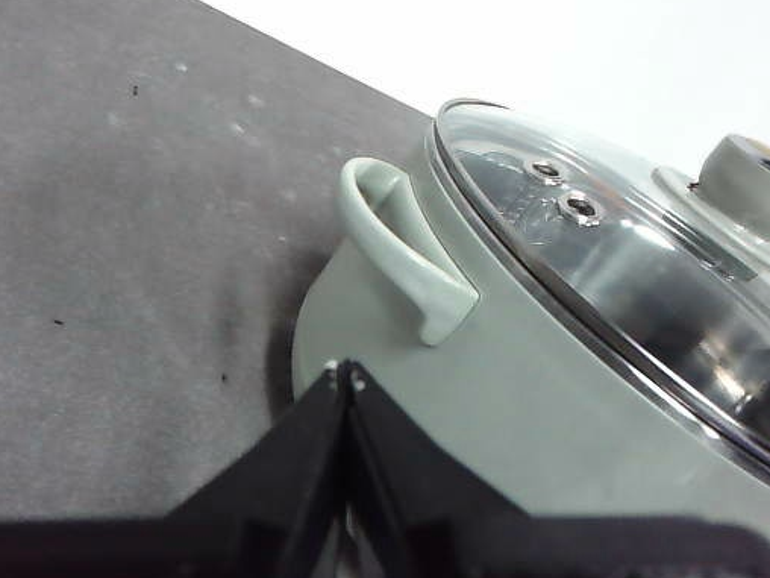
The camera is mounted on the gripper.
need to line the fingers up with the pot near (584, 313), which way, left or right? Right.
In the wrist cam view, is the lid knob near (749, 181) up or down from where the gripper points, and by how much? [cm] Up 0.5 cm.
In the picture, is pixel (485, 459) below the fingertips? Yes.
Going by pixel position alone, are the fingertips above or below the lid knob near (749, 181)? Below.
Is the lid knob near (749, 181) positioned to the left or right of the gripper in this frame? Right.
